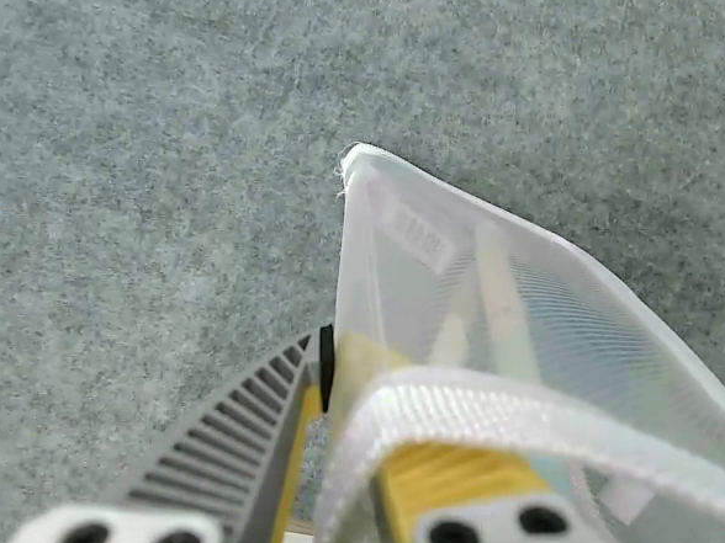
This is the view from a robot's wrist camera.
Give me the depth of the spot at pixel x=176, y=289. 10.5 inches
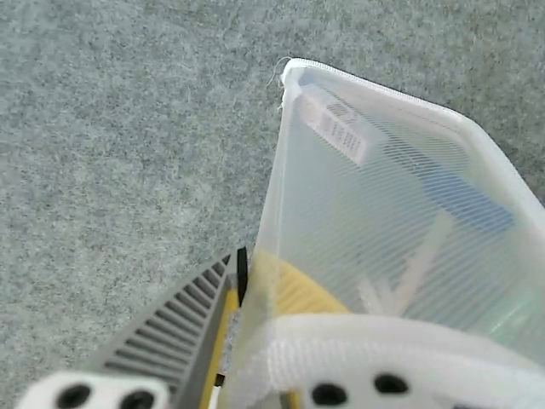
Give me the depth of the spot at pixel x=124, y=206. 7.7 inches
